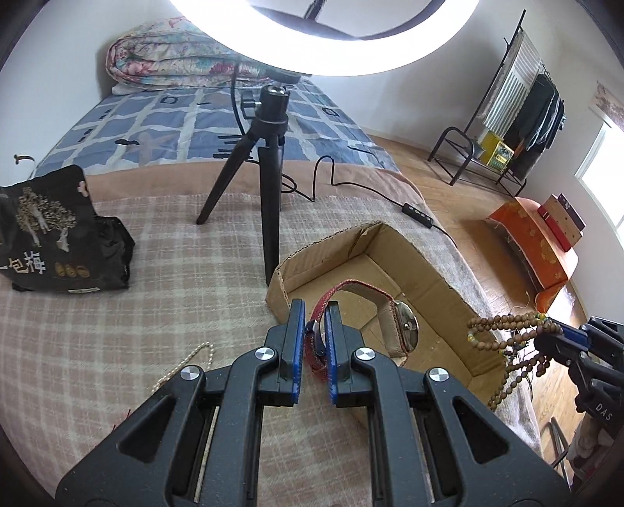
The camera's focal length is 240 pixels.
Going by depth from the camera, is the point at 448,145 the nearer one relative to the point at 229,74?
A: No
B: Yes
-> A
How much farther from the viewer is the point at 483,130 than the point at 499,297?
A: 106 mm
B: 343 mm
C: 618 mm
D: 191 mm
-> C
How far away from the viewer does the point at 391,383 sit?
A: 61 mm
B: 92 mm
-> A
Which is the more faraway one, the point at 466,205 or the point at 222,232?
A: the point at 466,205
B: the point at 222,232
-> A
how far the point at 499,297 from the point at 229,74
A: 1556 mm
B: 3289 mm
C: 736 mm
D: 348 mm
-> A
